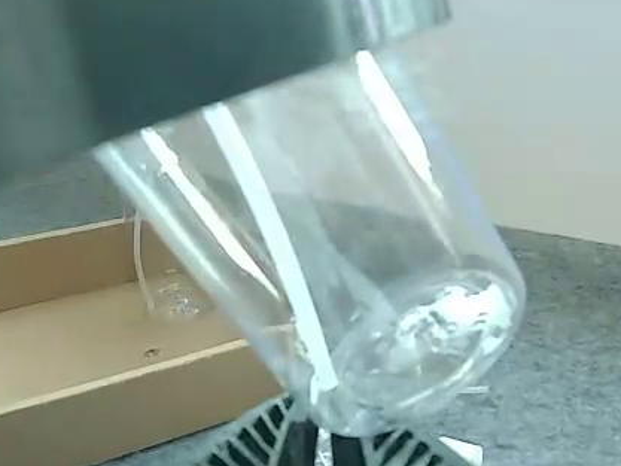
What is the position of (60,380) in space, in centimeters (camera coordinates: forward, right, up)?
(34.2, -12.2, -7.3)

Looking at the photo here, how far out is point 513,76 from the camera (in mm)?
426

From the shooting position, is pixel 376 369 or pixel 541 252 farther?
pixel 541 252

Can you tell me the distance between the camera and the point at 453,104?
452 millimetres

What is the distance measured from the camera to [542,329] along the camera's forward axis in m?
0.355

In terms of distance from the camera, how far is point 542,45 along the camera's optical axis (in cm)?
41.0

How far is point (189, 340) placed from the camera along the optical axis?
365 mm

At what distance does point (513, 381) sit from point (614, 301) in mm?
102

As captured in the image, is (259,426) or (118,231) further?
(118,231)

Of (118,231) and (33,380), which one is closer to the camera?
(33,380)

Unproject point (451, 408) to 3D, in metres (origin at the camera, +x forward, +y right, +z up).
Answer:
(0.303, 0.065, -0.082)

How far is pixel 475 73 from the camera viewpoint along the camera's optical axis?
17.17 inches

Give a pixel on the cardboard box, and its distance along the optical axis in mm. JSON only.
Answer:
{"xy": [63, 438], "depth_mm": 272}

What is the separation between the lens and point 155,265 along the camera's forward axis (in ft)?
1.371

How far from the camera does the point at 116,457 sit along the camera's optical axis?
0.940 ft
